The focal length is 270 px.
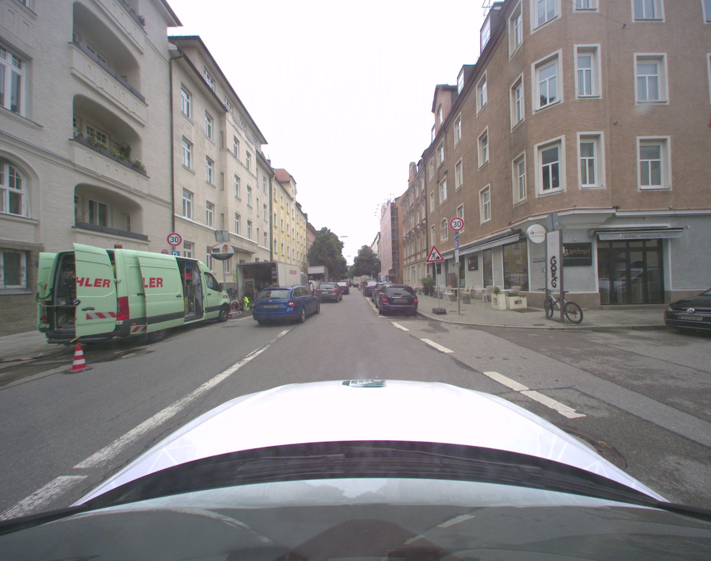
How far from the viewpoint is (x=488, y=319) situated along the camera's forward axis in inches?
380

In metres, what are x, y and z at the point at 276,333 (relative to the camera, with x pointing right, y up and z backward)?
(-2.53, -1.63, -8.04)

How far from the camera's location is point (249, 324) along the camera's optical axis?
1016 centimetres

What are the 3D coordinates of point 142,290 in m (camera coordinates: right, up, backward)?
(-5.85, -0.30, -7.14)

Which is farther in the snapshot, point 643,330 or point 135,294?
point 643,330

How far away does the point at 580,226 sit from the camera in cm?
1053

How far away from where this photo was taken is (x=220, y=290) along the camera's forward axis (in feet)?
36.3

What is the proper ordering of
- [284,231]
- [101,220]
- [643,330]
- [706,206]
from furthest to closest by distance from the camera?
[284,231] → [101,220] → [706,206] → [643,330]

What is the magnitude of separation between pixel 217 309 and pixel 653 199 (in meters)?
17.9

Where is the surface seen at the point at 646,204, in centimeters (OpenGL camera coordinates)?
(1141, 294, -1062)

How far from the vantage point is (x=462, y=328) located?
8588mm

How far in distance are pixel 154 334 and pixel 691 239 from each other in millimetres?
19457

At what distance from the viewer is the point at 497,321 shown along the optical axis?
920 cm

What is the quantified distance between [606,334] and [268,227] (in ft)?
115

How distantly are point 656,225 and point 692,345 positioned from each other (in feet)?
25.8

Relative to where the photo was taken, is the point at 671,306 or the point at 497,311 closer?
the point at 671,306

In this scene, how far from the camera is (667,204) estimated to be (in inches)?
419

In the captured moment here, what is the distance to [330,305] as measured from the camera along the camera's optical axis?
16715 millimetres

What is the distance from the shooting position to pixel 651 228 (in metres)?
10.4

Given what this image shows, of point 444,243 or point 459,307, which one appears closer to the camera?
point 459,307

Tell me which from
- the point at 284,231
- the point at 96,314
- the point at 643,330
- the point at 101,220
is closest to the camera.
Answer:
the point at 96,314

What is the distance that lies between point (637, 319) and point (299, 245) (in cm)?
5155

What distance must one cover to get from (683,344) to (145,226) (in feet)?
69.7
